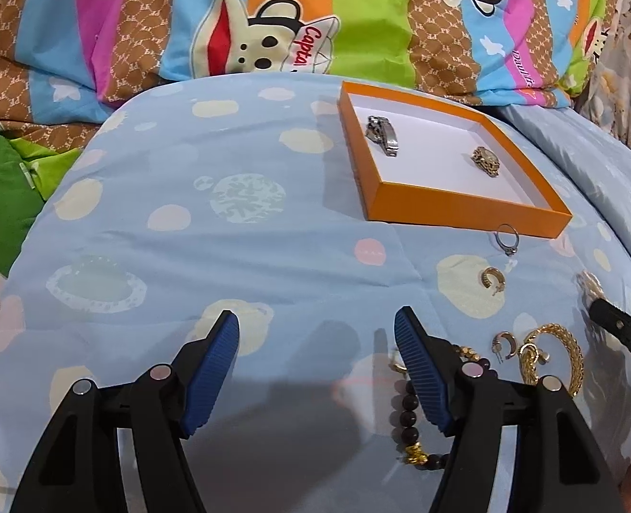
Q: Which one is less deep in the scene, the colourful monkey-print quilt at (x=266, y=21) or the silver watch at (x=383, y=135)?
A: The closer one is the silver watch.
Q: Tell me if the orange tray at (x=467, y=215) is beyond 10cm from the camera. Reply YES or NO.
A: YES.
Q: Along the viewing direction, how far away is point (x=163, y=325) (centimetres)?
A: Roughly 12.6cm.
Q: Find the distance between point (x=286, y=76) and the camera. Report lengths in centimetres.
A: I'd estimate 34.5cm.
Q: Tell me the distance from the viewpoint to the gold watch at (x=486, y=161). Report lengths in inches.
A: Its depth is about 10.3in.
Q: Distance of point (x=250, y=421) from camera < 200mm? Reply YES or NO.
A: YES.
